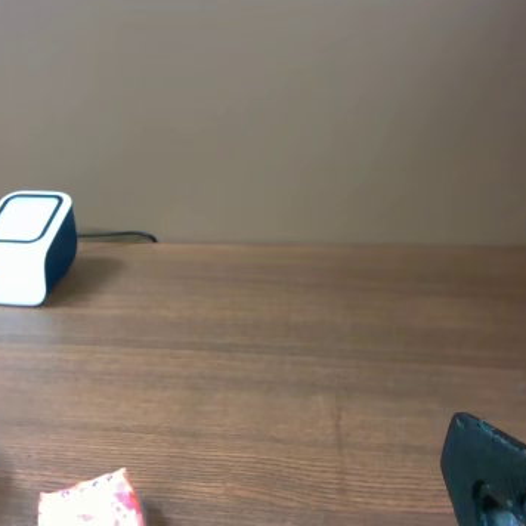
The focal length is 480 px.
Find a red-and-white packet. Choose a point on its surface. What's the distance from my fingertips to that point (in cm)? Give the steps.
Where the fingertips would meet: at (211, 434), depth: about 9.5 cm
Red-and-white packet: at (96, 503), depth: about 25.5 cm
Forward = object depth - fingertip depth = 25.5 - 9.5 = 16.0 cm
Right of the fingertips: about -6.2 cm
Down from the fingertips: about 9.6 cm
Straight-line distance = sqrt(forward^2 + right^2 + down^2) = sqrt(16.0^2 + (-6.2)^2 + 9.6^2) = 19.7 cm
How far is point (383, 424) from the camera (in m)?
0.34
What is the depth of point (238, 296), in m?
0.51
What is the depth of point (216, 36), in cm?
52.3
